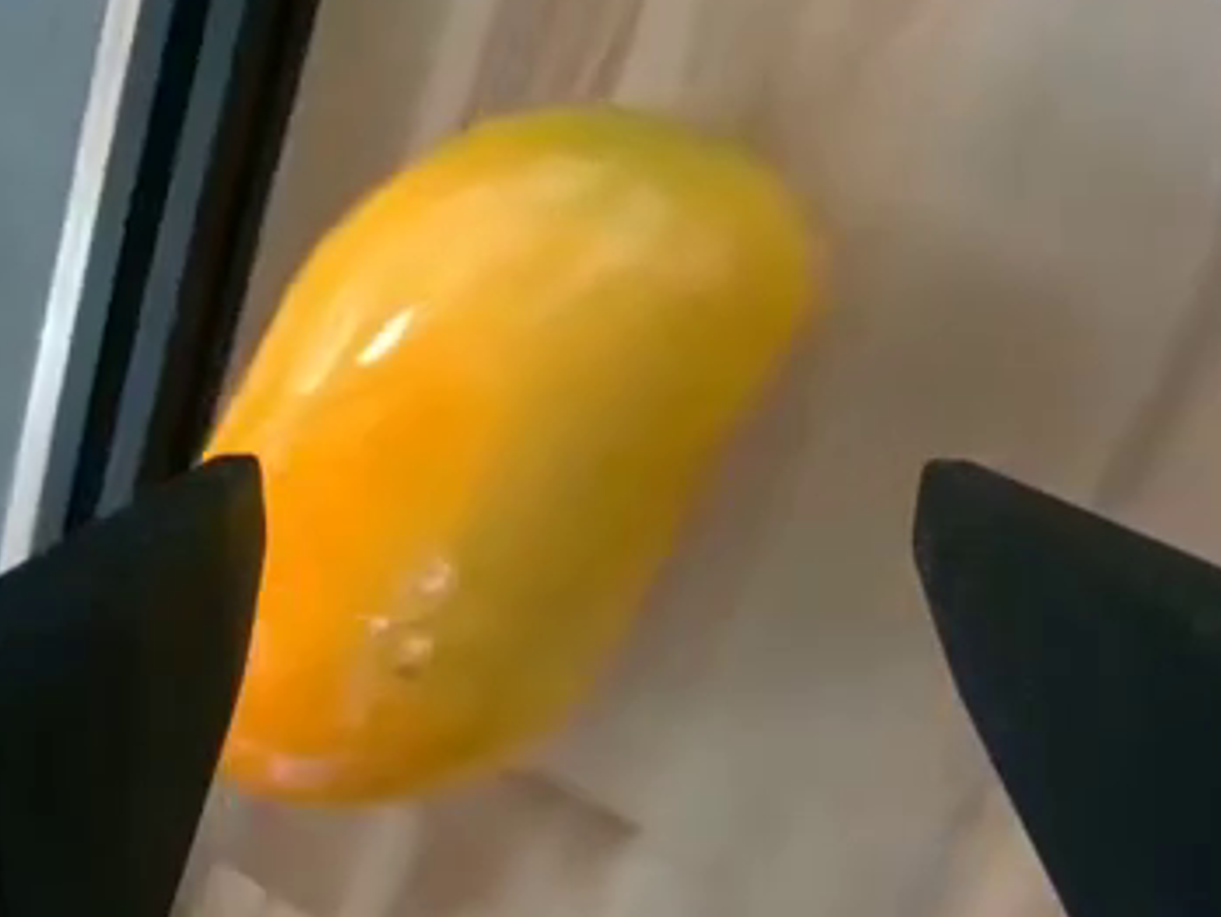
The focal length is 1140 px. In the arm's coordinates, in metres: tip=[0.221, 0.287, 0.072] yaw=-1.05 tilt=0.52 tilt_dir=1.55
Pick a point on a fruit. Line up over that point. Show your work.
Fruit: at (540, 313)
Spot straight below the gripper: (692, 443)
Gap right in the image: about -0.014 m
Gap up in the image: about 0.016 m
Image right, in the arm's axes = (cos(yaw), sin(yaw)) = (cos(-1.05), sin(-1.05)) = (0.498, -0.867)
Image up, in the arm's axes = (-sin(yaw), cos(yaw)) = (0.867, 0.498)
Move = gap right * image right + gap up * image up = -0.014 * (0.498, -0.867) + 0.016 * (0.867, 0.498) = (0.007, 0.020) m
Goal = tip + move = (0.221, 0.287) + (0.007, 0.020) = (0.228, 0.307) m
Distance to move = sqrt(0.007^2 + 0.020^2) = 0.021 m
Already lined up (within 0.02 m)? 0.021 >= 0.02, so no
